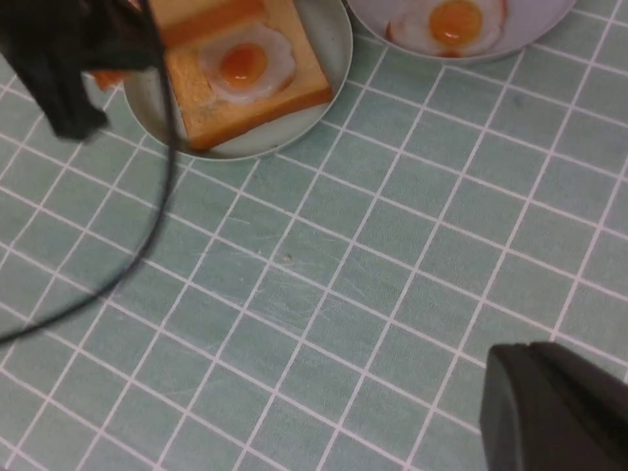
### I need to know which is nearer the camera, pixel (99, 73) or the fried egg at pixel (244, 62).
pixel (99, 73)

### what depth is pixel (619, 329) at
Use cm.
38.9 cm

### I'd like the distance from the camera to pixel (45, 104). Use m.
0.292 m

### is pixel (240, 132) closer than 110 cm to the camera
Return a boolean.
true

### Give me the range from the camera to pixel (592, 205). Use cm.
41.8 cm

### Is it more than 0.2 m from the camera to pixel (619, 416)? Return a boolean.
false

